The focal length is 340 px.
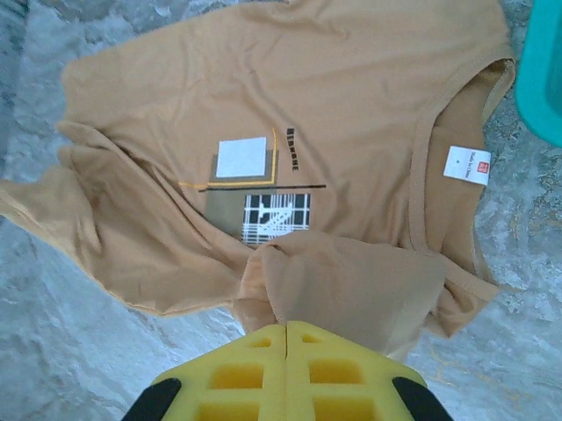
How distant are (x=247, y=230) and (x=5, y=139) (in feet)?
1.732

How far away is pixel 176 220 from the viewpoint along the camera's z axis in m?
0.401

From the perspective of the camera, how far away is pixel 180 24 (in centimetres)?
44.6

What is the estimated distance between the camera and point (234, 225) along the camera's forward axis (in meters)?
0.373

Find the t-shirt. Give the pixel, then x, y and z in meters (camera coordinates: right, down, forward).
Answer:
(307, 105), at (0.026, -0.109, 0.354)

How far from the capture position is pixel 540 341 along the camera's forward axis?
250mm

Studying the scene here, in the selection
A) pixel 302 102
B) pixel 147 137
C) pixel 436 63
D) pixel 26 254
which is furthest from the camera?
pixel 26 254

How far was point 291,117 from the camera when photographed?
0.360 meters

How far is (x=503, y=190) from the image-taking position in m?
0.271

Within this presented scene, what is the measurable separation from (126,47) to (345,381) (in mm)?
551

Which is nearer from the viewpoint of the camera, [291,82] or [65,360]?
[291,82]

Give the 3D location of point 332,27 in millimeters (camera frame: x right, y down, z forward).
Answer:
(52, -190, 353)

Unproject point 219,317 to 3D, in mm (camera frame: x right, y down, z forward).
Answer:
(-68, 115, 369)

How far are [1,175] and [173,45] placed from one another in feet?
1.331

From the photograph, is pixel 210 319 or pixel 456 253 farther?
pixel 210 319

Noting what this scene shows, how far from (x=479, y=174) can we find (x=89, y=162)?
459mm

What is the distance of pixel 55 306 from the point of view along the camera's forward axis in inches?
19.14

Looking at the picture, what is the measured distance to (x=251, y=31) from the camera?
39.7 cm
